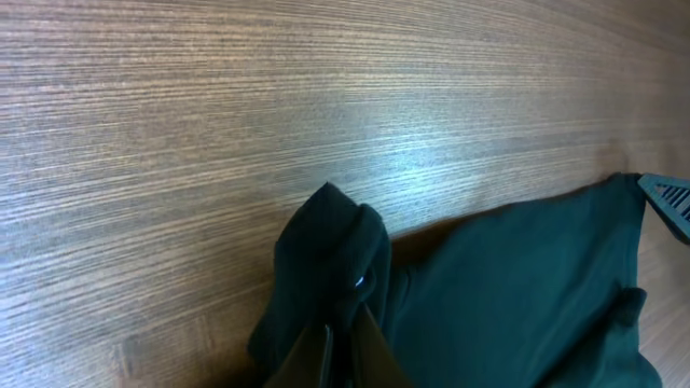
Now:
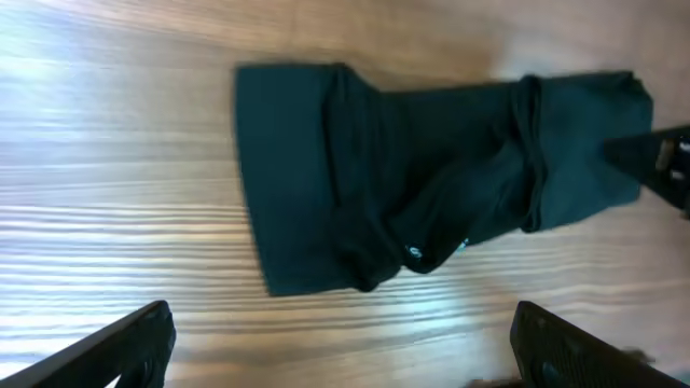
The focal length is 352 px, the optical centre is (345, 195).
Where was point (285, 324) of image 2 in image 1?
out of view
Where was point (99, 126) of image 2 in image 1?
out of view
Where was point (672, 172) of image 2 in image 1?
moved
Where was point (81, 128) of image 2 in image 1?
out of view
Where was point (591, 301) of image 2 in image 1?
out of view
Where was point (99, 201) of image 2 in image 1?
out of view
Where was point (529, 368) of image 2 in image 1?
on the gripper
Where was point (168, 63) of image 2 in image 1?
out of view
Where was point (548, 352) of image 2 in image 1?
on the gripper
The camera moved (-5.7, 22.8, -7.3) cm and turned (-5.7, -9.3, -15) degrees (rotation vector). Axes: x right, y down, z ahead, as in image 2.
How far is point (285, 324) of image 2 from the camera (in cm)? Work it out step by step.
In image 1: out of view, so can't triangulate
Depth by eye: about 31.3 cm
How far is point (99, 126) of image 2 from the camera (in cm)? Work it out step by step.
In image 1: out of view, so can't triangulate
Depth by eye: about 23.3 cm
